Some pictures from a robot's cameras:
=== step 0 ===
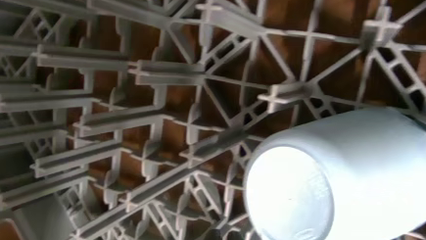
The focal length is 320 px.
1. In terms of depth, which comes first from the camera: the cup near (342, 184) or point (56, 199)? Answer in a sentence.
Of point (56, 199) and the cup near (342, 184), the one nearer the lens is the cup near (342, 184).
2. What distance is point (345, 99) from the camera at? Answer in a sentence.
In camera coordinates, point (345, 99) has a depth of 20.8 cm.
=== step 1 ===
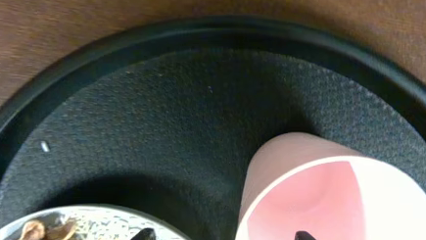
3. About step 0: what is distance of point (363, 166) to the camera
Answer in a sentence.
Looking through the camera, point (363, 166) is about 13.2 cm away.
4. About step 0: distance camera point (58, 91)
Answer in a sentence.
Along the camera's viewing axis, point (58, 91) is 29.4 cm out.
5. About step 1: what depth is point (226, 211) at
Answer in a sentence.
The photo places point (226, 211) at a depth of 20.7 cm.
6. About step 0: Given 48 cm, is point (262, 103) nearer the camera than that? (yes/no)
Yes
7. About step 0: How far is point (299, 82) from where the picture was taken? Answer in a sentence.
The camera's distance to point (299, 82) comes out to 21.4 cm.
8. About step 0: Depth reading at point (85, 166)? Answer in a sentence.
The distance from the camera to point (85, 166) is 31.3 cm.
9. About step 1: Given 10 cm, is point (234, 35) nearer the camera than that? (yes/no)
No
